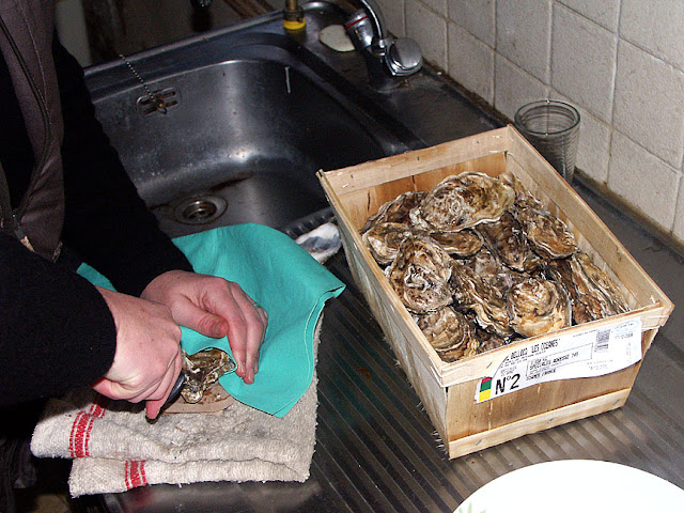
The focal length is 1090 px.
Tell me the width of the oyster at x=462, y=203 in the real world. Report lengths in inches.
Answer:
I'd put it at 2.2 in.
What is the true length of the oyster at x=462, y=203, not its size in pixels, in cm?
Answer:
11.3 cm.
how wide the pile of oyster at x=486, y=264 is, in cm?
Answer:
About 19.7 cm.
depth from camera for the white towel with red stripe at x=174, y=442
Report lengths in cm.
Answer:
Estimated at 110.6 cm.
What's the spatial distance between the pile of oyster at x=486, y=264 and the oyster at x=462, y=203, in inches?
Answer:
It's about 2.8 in.
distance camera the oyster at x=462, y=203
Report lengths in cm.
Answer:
The depth is 115.9 cm.
